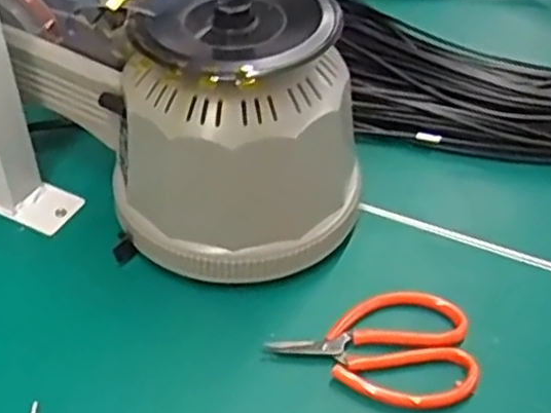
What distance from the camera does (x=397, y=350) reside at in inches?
16.49

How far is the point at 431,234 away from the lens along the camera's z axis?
49.2cm

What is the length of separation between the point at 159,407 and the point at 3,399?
0.287ft

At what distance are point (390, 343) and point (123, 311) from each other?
0.517 ft

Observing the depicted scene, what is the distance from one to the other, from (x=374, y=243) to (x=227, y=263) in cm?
10.9

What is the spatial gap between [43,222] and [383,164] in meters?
0.25

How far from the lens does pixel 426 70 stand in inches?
23.14

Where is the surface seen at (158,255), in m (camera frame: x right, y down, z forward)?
(-0.072, 0.030, 0.449)

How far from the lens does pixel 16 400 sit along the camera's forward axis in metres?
0.39

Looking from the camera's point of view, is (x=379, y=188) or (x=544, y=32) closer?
(x=379, y=188)

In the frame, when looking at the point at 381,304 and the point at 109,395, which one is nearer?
the point at 109,395

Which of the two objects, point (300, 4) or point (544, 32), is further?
point (544, 32)

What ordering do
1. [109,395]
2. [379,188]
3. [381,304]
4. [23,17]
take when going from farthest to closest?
1. [379,188]
2. [23,17]
3. [381,304]
4. [109,395]

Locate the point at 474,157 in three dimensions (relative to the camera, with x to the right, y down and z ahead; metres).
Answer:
(0.146, -0.036, 0.551)

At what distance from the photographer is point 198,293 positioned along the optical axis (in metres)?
0.44

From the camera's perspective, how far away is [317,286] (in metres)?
0.46

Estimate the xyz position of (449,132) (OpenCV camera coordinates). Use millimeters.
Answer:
(128, -55, 552)

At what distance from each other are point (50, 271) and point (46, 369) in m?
0.07

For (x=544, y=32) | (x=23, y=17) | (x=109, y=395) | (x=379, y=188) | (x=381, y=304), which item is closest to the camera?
(x=109, y=395)

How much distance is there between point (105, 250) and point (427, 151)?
0.818ft

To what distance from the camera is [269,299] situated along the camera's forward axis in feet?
1.47

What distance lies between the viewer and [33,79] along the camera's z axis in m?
0.48

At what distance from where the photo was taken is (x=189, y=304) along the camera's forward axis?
43.9cm
